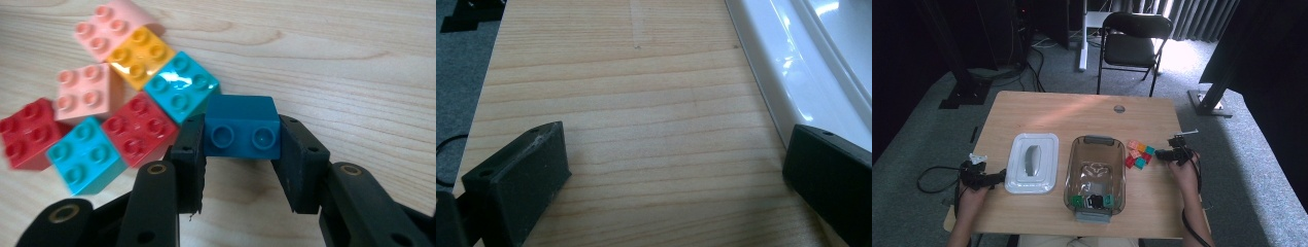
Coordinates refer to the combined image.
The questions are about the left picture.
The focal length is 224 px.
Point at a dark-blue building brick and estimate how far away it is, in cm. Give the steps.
Location: (243, 126)
Endpoints: (204, 125), (278, 128)
Size in the image = sqrt((278 - 204)^2 + (128 - 125)^2) = 74 px
Real size: about 3.0 cm
Distance = focal length * real size / size in the image = 224 * 3.0 / 74 = 9.1 cm
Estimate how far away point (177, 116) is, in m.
0.121
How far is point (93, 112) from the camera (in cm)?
12.6
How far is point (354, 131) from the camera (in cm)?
12.6
